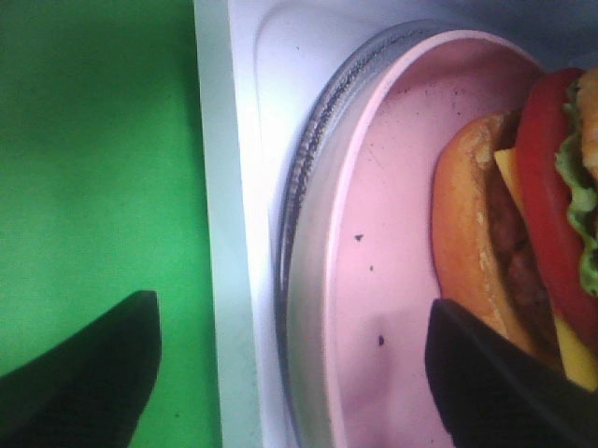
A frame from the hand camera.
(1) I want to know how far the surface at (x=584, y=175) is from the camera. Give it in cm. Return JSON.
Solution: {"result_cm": 12.4}
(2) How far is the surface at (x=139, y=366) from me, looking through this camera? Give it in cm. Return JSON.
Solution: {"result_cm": 10.3}
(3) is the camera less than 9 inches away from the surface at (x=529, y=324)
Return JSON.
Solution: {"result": true}
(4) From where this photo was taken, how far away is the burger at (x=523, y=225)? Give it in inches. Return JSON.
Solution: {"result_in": 5.7}
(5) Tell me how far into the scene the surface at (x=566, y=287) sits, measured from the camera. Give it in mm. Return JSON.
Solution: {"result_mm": 128}
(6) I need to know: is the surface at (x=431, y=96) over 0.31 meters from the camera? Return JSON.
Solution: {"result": false}
